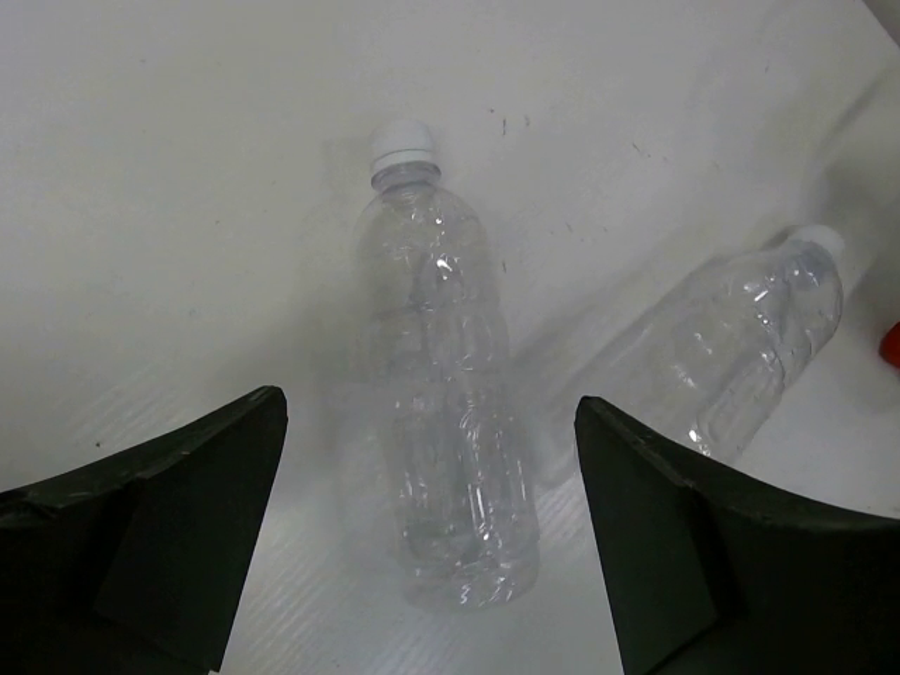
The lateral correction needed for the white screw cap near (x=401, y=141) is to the left.
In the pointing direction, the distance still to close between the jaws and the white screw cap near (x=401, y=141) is 0.143 m.
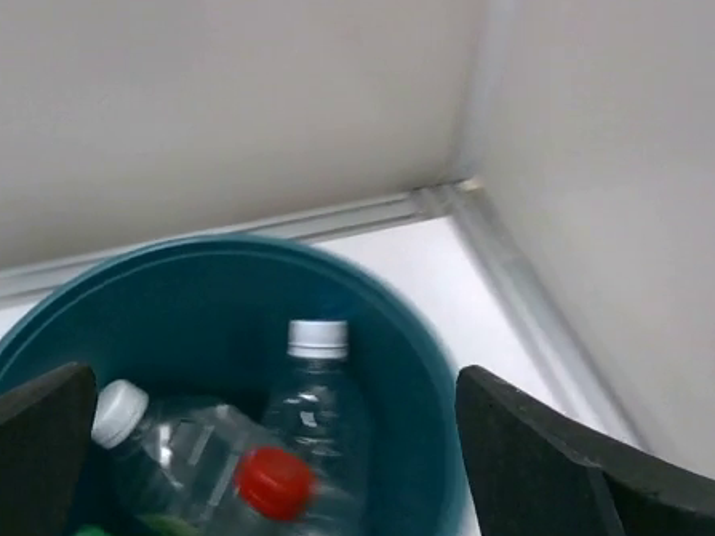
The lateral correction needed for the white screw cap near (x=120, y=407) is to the left.
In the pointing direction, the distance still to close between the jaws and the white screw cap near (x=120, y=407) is 0.114 m.
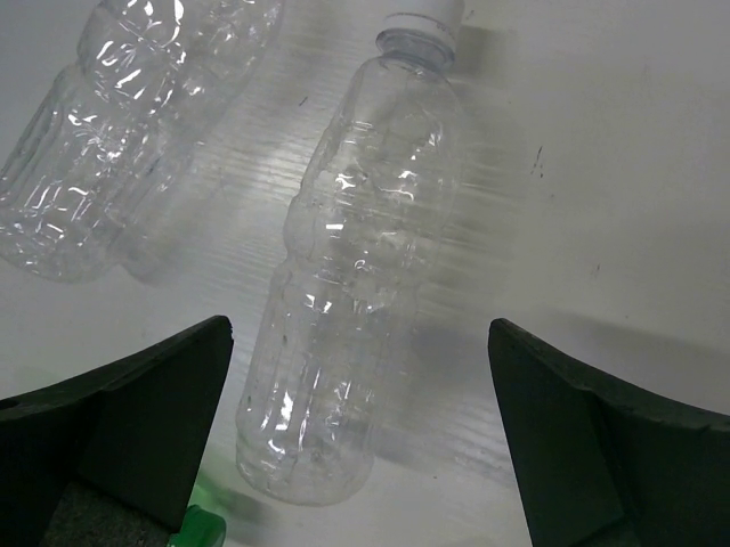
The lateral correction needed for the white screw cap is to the right.
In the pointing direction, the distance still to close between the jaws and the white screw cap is 0.091 m.
